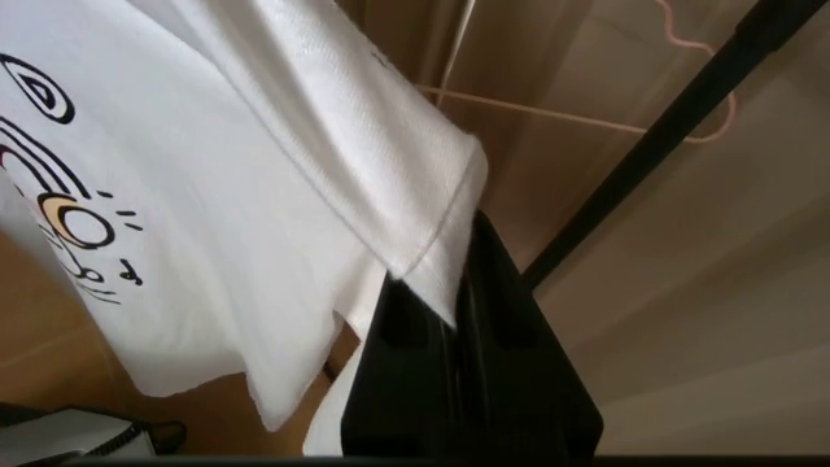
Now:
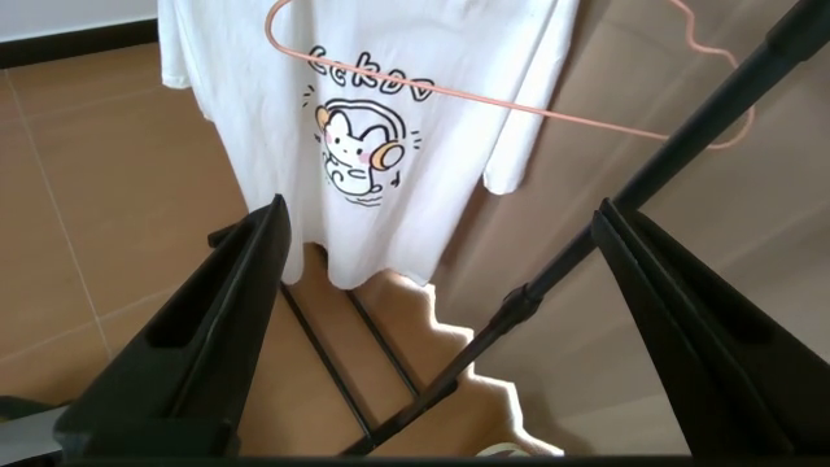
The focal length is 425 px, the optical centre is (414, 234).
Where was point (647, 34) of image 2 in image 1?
[632, 30]
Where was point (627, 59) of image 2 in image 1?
[612, 55]
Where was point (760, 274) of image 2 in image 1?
[748, 265]
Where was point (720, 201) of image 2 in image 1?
[707, 194]
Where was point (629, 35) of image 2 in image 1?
[614, 32]
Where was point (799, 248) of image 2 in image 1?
[785, 239]
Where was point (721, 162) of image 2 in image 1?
[707, 156]
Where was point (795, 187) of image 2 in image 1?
[779, 179]
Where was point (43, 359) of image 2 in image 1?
[39, 366]
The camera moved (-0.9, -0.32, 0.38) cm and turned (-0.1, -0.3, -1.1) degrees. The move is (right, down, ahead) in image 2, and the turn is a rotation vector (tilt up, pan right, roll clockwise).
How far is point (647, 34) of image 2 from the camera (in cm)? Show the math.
Match in image 1: (632, 30)
Lens distortion: small
Without the rotation = (632, 30) rotated by (0.1, 0.3, 1.1) degrees = (639, 33)
Disparity in x = 639 − 647 = -8 px, too small to triangulate
Depth by eye ≈ 51.3 cm
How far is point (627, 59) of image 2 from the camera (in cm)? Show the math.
Match in image 1: (612, 55)
Lens distortion: small
Without the rotation = (612, 55) rotated by (0.1, 0.3, 1.1) degrees = (618, 58)
Disparity in x = 618 − 627 = -9 px, too small to triangulate
Depth by eye ≈ 54.9 cm
